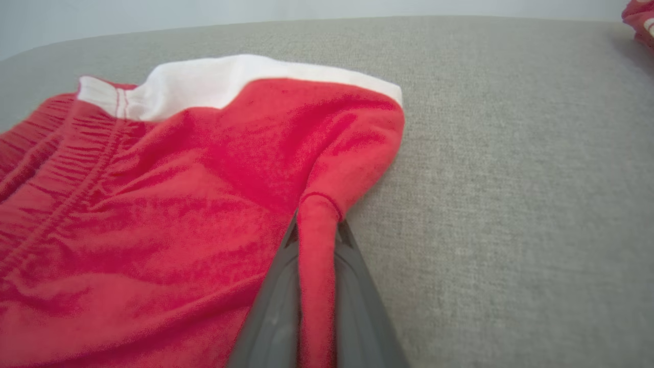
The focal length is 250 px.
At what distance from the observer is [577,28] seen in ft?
0.56

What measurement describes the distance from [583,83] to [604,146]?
0.05m

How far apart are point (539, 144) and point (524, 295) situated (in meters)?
0.07

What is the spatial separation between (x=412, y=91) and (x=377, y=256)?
0.337 feet

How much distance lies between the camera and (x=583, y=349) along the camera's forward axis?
0.234ft

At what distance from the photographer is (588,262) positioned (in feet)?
0.27

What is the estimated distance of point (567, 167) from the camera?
0.340ft

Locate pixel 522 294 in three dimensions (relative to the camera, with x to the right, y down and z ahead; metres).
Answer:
(0.065, 0.030, 0.082)

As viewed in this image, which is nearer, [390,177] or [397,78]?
[390,177]

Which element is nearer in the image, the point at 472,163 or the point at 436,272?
the point at 436,272

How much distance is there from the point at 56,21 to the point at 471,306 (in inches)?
33.02

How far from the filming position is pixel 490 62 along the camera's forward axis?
0.15m

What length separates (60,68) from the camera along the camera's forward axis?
229 millimetres

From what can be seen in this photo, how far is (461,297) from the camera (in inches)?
3.30

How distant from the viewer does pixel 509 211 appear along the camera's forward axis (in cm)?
9.7

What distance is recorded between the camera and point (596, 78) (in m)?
0.13

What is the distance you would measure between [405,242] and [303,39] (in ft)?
0.60

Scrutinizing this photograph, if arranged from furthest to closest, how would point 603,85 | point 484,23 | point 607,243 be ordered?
point 484,23 > point 603,85 > point 607,243

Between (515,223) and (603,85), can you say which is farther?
(603,85)

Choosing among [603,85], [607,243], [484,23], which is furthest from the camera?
[484,23]

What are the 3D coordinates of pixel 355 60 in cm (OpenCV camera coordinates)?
(2.0, -9.8, 17.4)

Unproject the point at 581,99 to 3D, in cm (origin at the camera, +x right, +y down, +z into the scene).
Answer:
(13.3, -5.4, 12.6)

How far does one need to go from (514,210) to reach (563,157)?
39 millimetres
